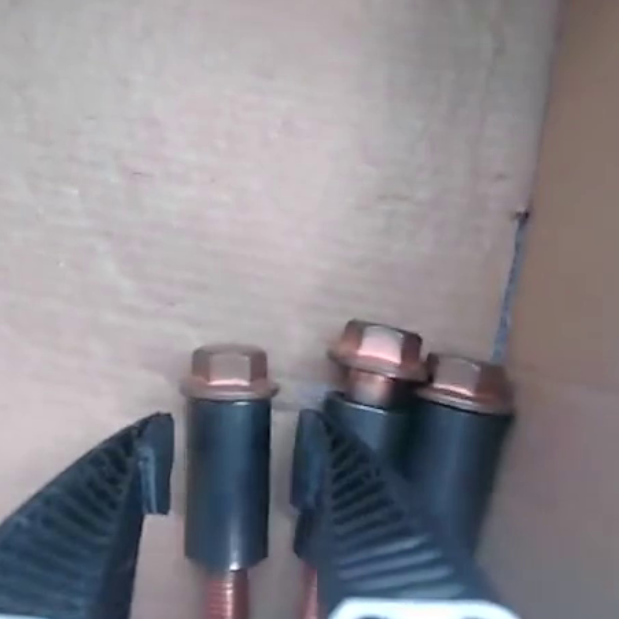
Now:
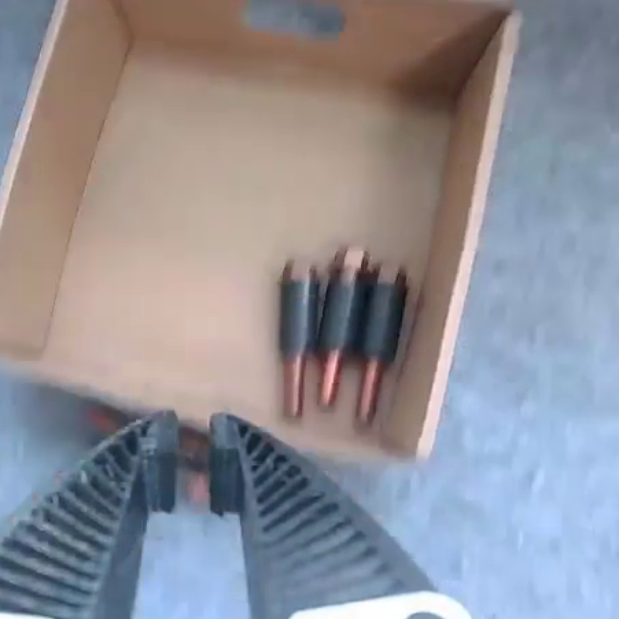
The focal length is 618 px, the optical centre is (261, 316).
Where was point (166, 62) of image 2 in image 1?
out of view
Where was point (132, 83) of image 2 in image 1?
out of view
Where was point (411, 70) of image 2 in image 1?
out of view
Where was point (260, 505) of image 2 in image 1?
on the gripper
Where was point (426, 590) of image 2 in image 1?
on the gripper
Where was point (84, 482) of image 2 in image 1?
on the gripper
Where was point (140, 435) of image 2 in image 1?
on the gripper
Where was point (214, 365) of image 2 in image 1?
hidden
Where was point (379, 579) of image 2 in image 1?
on the gripper
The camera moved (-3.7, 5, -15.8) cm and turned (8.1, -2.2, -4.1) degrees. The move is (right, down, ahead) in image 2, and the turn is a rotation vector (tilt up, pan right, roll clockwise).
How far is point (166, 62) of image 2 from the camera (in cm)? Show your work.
In image 1: out of view, so can't triangulate
Estimated depth ≈ 31.1 cm
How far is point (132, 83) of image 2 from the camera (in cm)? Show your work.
In image 1: out of view, so can't triangulate
Estimated depth ≈ 31.0 cm
